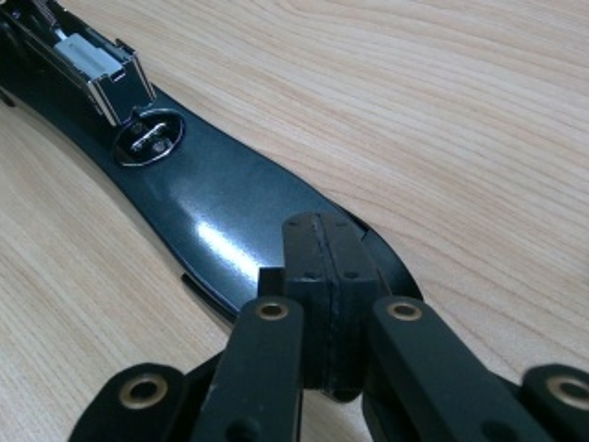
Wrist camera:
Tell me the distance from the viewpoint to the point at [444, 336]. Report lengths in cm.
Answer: The z-distance from the camera to the point at [444, 336] is 6.2cm.
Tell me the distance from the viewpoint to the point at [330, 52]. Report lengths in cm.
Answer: The z-distance from the camera to the point at [330, 52] is 18.5cm.
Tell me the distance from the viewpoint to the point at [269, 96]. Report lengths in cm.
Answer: The z-distance from the camera to the point at [269, 96] is 17.3cm.
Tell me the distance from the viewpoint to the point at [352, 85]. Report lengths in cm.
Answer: The z-distance from the camera to the point at [352, 85] is 17.3cm.
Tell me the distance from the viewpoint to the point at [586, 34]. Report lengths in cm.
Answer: The z-distance from the camera to the point at [586, 34] is 18.0cm.
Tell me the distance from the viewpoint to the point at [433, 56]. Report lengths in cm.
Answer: The z-distance from the camera to the point at [433, 56] is 17.9cm.
